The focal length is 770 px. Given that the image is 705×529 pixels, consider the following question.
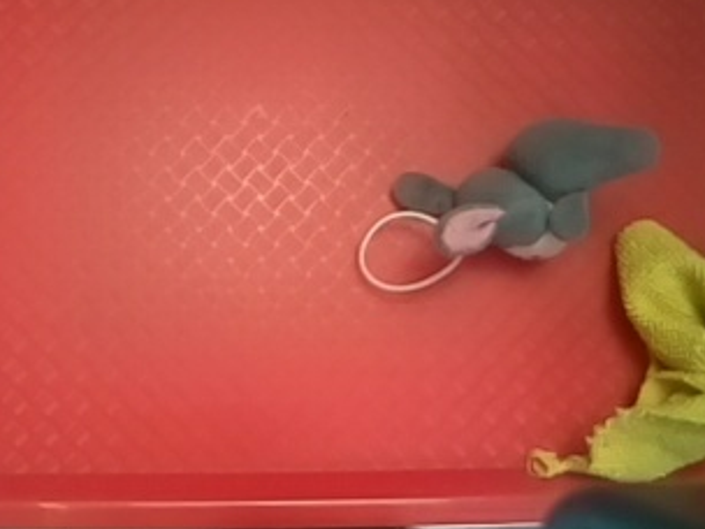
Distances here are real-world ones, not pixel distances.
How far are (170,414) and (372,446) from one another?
0.242ft

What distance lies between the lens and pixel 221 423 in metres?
0.268

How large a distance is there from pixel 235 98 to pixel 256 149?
0.069 ft

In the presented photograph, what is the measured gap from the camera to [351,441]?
274 mm

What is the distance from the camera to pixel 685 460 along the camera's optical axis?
282mm

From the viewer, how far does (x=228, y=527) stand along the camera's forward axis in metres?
0.254

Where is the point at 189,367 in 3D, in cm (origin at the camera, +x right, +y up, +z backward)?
(-5.8, -3.7, -26.9)

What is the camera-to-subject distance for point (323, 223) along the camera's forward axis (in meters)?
0.285

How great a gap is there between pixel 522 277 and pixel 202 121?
13.2 centimetres

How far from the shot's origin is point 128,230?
274mm

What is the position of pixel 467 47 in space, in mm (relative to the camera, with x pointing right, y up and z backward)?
(44, 82, -304)

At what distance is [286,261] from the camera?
0.281 m

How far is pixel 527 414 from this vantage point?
28.6 centimetres

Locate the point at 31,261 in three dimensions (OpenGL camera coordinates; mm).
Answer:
(-115, 2, -267)

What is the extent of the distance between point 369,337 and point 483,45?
0.120 meters

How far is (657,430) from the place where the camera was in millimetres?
279

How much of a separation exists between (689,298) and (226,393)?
0.171 meters

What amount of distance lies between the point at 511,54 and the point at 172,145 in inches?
5.25
